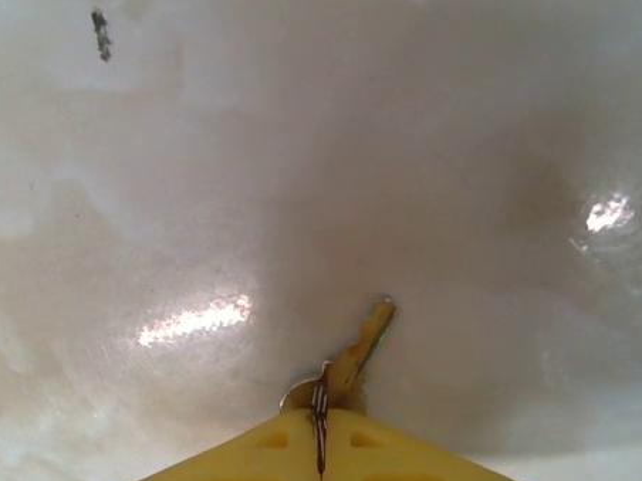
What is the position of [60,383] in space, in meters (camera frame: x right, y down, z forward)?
(-0.047, 0.026, 0.101)

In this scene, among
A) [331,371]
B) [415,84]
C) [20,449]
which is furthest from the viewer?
[20,449]

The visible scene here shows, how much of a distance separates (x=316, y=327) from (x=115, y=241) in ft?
0.110

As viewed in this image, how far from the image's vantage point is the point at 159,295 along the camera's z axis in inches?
3.50

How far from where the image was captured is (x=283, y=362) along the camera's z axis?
0.298 ft

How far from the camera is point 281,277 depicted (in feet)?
0.276

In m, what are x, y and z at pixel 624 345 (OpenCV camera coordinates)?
(0.043, 0.015, 0.080)

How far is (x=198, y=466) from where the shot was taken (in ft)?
0.239

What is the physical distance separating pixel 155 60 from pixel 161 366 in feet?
0.167

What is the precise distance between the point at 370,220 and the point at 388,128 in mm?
13

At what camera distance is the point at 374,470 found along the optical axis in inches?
2.83

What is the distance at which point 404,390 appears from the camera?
8.9cm

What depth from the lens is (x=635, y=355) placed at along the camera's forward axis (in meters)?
0.081

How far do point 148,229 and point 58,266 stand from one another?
0.060ft

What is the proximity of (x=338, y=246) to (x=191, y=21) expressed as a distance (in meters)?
0.036

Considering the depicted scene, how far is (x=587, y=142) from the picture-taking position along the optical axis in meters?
0.069

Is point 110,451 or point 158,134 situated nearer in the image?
point 158,134

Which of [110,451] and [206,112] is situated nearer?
[206,112]

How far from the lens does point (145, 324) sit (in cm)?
9.2

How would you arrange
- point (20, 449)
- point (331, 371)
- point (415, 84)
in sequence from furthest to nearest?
point (20, 449) > point (331, 371) > point (415, 84)

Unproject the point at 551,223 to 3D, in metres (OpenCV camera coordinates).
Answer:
(0.031, -0.002, 0.074)

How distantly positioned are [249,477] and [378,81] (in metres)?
0.053
